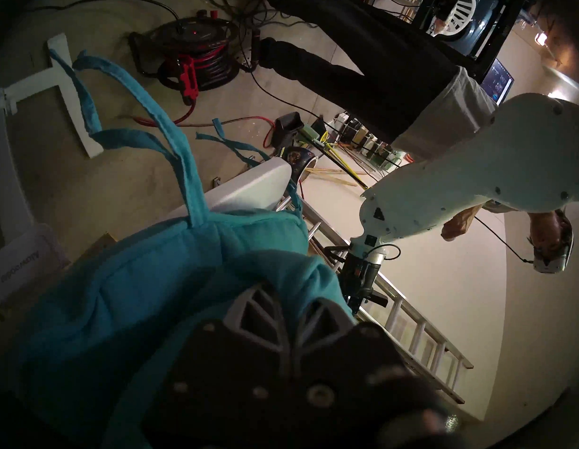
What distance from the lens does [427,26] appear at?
3.429 feet

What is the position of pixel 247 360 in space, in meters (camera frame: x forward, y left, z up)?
(0.063, 0.012, -0.039)

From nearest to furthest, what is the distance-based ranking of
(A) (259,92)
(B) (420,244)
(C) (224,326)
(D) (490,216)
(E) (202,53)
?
(C) (224,326) → (E) (202,53) → (A) (259,92) → (B) (420,244) → (D) (490,216)

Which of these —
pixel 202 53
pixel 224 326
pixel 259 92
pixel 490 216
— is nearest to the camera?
pixel 224 326

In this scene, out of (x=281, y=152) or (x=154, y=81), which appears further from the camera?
(x=281, y=152)

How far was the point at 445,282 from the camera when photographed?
7.289 feet

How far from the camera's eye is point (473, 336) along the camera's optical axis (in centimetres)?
198.6

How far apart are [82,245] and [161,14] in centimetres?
101.7

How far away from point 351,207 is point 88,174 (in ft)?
7.30

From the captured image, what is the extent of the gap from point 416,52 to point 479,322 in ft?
8.78

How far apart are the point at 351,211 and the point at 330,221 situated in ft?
1.09

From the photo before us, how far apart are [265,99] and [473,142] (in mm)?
1518

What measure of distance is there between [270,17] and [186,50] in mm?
694

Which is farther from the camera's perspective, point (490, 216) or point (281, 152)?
point (490, 216)

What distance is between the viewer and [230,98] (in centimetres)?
119.8

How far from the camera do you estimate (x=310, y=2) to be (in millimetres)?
714

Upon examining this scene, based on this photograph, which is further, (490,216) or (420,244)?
(490,216)

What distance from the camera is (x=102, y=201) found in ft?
2.96

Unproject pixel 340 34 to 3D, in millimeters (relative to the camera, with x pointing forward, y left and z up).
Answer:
(734, -187, 690)

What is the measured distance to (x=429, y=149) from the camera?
0.79m

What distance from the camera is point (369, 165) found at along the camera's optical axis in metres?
2.87

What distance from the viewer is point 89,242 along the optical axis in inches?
37.57

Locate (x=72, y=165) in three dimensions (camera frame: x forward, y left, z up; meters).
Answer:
(0.685, 0.780, 0.207)
